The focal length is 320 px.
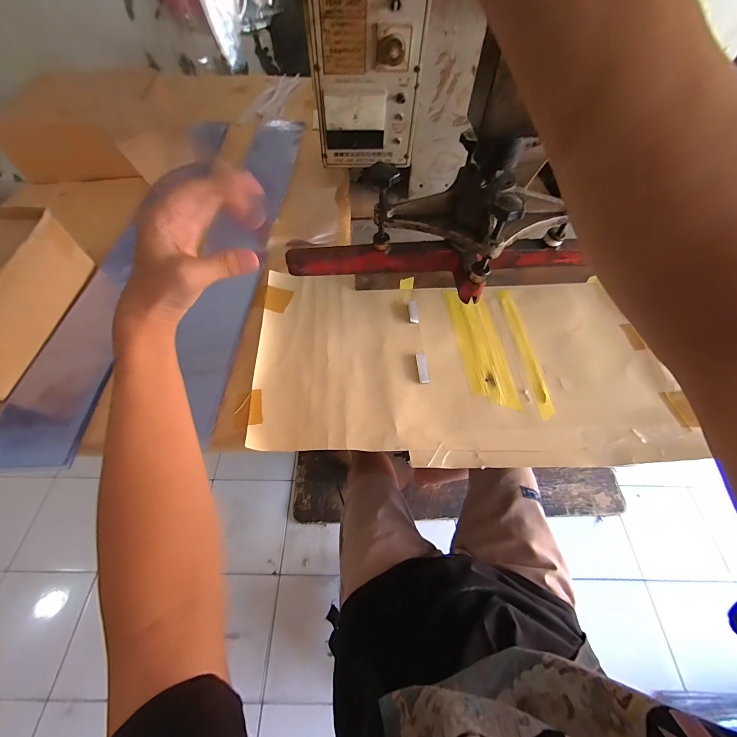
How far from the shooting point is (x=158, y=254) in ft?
0.818

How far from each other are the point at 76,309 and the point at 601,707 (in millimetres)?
746

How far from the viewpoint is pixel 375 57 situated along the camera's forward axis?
0.454m

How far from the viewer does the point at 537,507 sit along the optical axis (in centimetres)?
52.8

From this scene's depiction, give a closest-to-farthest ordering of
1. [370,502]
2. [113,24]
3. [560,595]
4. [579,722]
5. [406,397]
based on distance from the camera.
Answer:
[579,722] → [406,397] → [560,595] → [370,502] → [113,24]

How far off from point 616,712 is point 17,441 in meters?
0.592

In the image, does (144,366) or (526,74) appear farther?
(144,366)

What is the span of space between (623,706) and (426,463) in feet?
0.696

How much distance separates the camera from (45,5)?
52.99 inches

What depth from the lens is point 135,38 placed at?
4.739 feet

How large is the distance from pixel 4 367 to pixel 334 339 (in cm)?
39.7

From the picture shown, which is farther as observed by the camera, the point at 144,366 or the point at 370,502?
the point at 370,502

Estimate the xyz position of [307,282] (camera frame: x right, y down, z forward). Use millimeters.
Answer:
(-98, -140, 515)

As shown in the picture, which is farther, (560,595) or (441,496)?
(441,496)

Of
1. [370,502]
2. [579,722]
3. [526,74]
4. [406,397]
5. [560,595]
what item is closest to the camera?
[526,74]

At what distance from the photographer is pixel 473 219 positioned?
14.68 inches

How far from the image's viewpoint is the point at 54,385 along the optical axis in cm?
44.3

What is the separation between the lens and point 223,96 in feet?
3.144

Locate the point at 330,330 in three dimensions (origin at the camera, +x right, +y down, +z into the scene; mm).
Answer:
(-55, -54, 455)

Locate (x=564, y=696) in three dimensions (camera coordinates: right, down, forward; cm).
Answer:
(15.3, 25.5, 24.8)

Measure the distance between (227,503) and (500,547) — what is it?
106.6cm

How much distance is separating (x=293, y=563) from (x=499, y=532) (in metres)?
0.888

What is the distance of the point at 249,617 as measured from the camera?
105.4 centimetres
